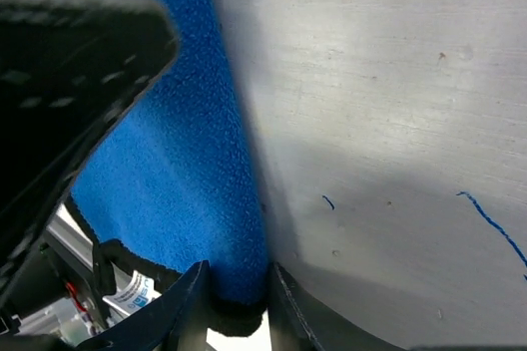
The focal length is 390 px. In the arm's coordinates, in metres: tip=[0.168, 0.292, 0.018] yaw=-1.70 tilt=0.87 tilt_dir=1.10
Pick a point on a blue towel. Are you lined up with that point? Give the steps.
Blue towel: at (166, 187)
Going straight down, the gripper lands at: (237, 271)
Offset right in the picture ≈ -0.036 m
Offset up in the picture ≈ 0.024 m
Picture right, in the arm's axes = (cos(yaw), sin(yaw)) = (cos(-1.70), sin(-1.70)) = (-0.129, -0.992)
Picture up, in the arm's axes = (-sin(yaw), cos(yaw)) = (0.992, -0.129)
Move = offset right × picture right + offset up × picture up = -0.036 × (-0.129, -0.992) + 0.024 × (0.992, -0.129) = (0.028, 0.033) m
New position = tip + move = (0.168, 0.292) + (0.028, 0.033) = (0.196, 0.325) m
Length of the move = √(0.028² + 0.033²) = 0.043 m
Lined up (within 0.02 m)? 0.043 ≥ 0.02, so no
